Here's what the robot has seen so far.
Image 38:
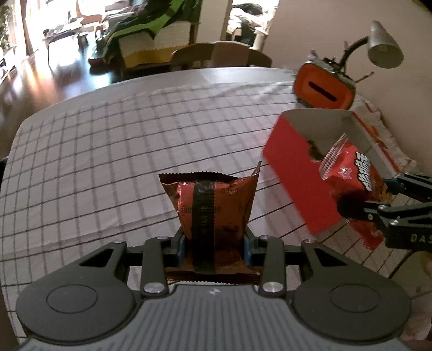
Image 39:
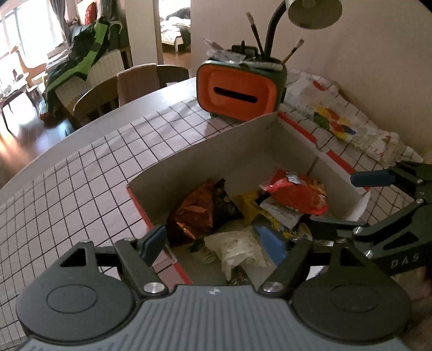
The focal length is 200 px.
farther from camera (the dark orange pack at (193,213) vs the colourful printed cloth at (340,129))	The colourful printed cloth
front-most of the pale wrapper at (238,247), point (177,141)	The pale wrapper at (238,247)
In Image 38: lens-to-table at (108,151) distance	36 cm
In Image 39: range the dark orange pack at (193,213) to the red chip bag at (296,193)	15 cm
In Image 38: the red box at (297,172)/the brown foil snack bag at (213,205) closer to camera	The brown foil snack bag
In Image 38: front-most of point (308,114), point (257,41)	Point (308,114)
